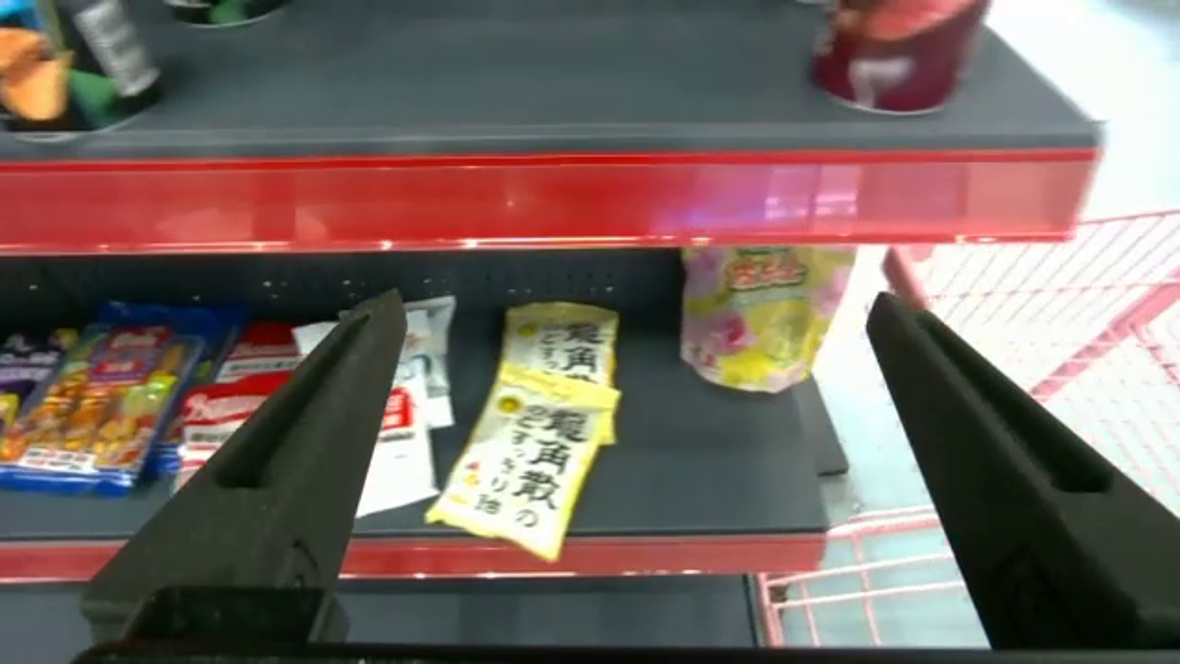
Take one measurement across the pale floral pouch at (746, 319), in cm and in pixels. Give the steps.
Actual span: about 15.4 cm
Edge pixels: (683, 319), (834, 319)
Span in pixels = 834 - 683 = 151 px
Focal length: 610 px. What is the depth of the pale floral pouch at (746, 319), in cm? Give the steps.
Distance = focal length * actual span / span in pixels = 610 * 15.4 / 151 = 62.2 cm
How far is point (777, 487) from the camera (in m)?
0.595
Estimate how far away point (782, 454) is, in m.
0.620
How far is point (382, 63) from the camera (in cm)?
29.6
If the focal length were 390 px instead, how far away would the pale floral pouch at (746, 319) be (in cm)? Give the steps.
Distance = focal length * actual span / span in pixels = 390 * 15.4 / 151 = 39.8 cm
